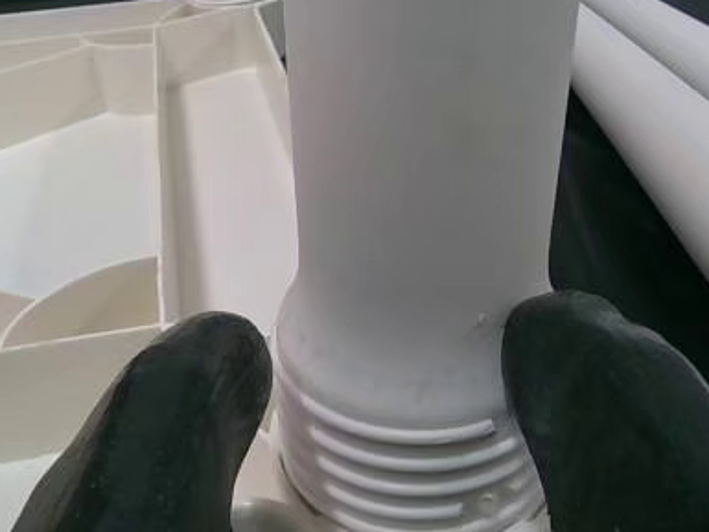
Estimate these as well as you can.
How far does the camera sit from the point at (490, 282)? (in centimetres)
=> Roughly 10.0 centimetres
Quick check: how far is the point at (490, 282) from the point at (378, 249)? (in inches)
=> Roughly 0.6 inches
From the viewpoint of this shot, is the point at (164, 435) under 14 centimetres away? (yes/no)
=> Yes
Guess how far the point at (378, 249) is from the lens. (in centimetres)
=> Roughly 9.6 centimetres
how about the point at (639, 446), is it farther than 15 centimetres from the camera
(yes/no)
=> No
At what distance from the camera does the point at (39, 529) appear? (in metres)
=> Roughly 0.059 metres
